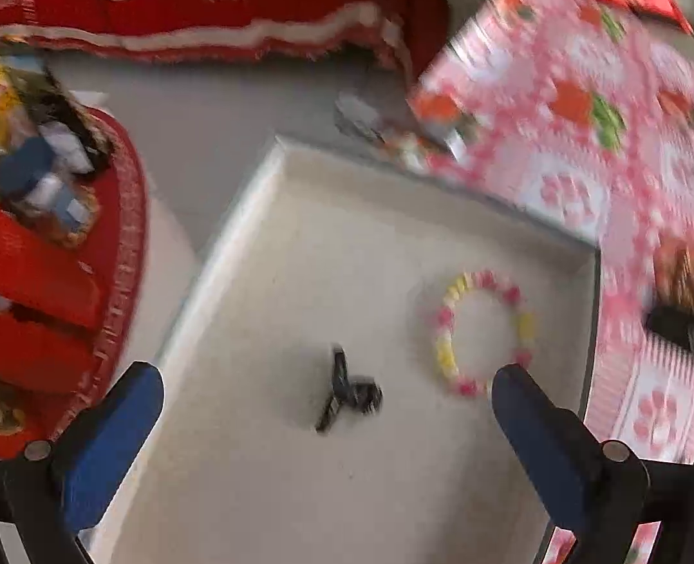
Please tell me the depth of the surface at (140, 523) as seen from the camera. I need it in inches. 6.6 inches
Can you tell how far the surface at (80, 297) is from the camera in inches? 15.5 inches
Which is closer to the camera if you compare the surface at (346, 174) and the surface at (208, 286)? The surface at (208, 286)
